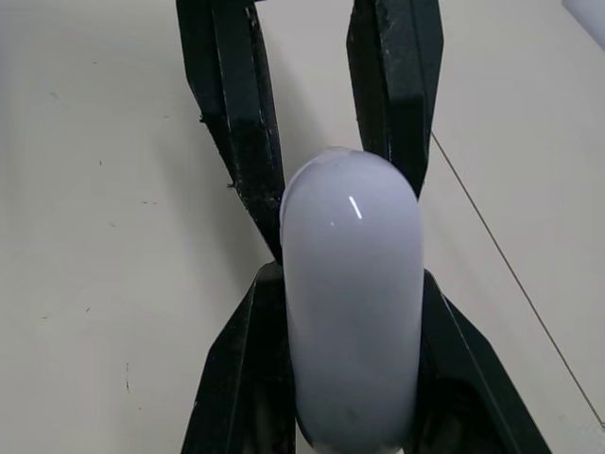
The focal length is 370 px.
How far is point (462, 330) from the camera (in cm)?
6.2
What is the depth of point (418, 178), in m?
0.075
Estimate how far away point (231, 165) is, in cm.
7.3
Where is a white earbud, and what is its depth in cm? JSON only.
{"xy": [352, 226], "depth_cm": 5.5}
